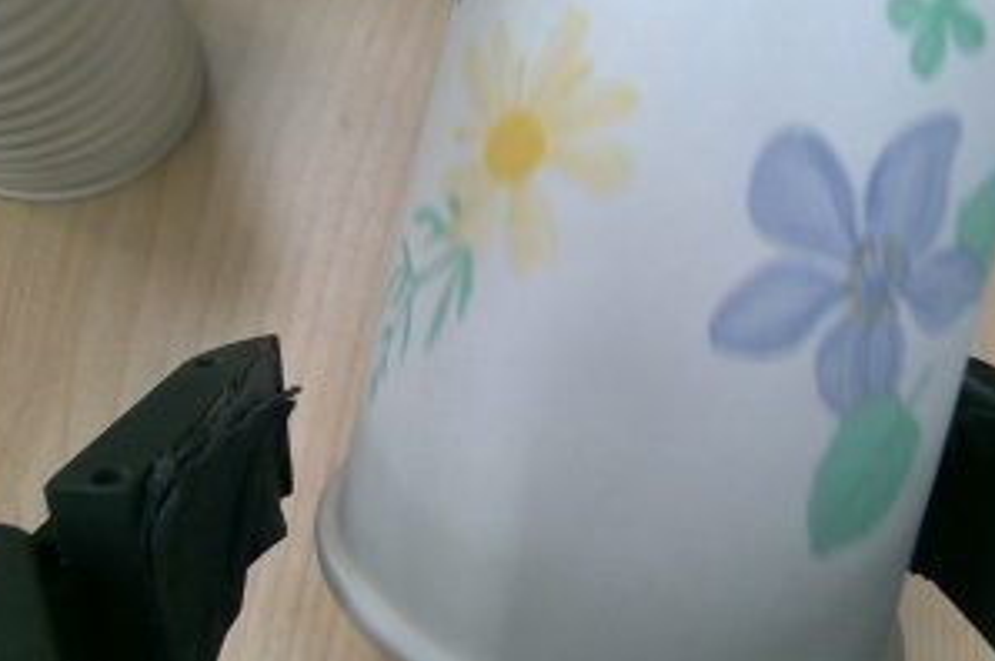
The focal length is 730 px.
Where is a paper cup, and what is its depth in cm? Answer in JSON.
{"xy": [31, 65], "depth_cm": 13.7}
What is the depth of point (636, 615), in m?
0.06
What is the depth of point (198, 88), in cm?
18.6
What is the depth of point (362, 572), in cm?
7.4
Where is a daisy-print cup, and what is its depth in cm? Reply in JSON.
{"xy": [722, 141], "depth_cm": 5.4}
